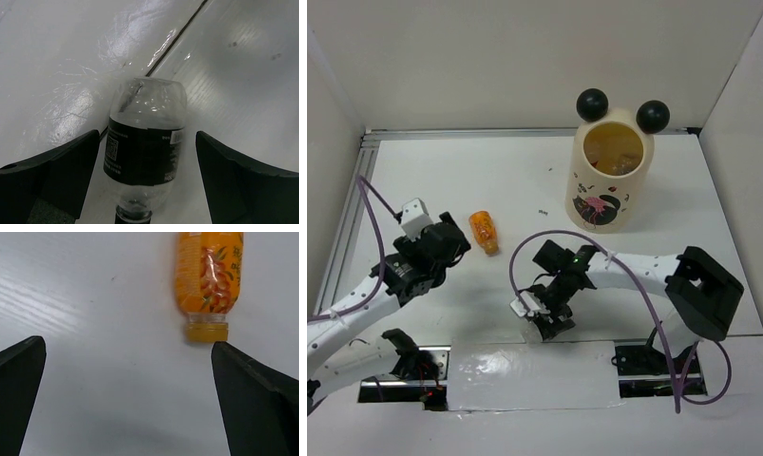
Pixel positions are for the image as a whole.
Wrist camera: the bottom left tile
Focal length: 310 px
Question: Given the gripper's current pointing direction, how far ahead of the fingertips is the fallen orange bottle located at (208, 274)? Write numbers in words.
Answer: one hundred eighteen millimetres

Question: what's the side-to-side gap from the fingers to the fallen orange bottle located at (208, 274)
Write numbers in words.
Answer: right sixty-six millimetres

